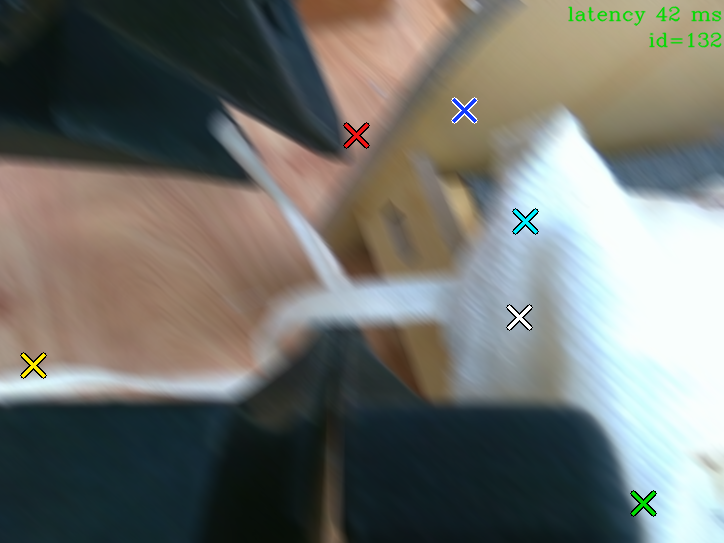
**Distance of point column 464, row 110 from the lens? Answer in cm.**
14.1

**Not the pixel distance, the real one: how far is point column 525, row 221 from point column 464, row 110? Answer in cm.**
6.2

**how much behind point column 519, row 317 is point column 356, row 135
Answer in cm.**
18.7

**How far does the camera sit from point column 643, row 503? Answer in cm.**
7.7

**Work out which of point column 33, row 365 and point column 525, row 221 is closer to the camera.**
point column 525, row 221

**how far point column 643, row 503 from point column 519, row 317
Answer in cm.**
3.9

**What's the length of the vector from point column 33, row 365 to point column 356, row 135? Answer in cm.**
21.0

